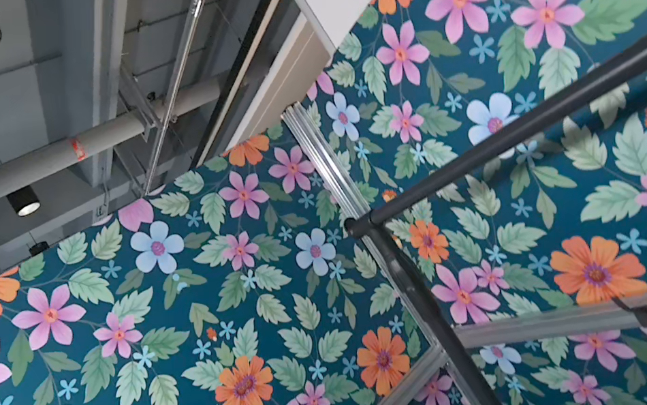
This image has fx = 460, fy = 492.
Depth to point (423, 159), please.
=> It's 77.6 cm away.
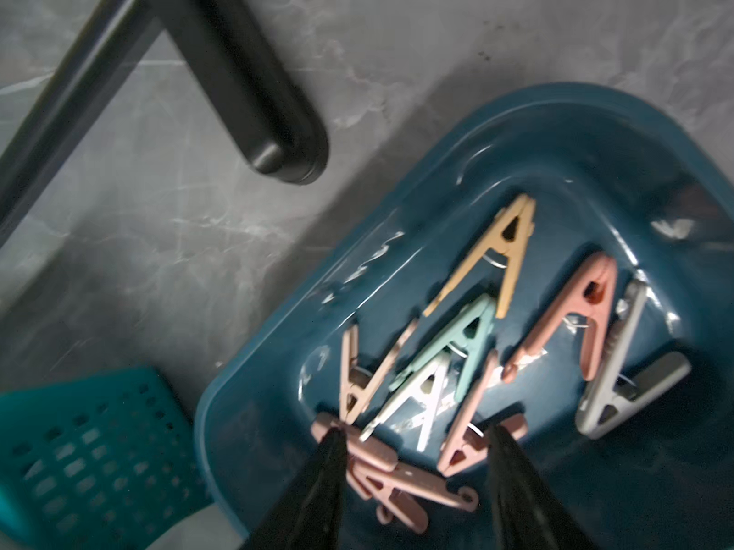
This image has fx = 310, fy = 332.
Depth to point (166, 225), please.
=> It's 23.7 cm away.
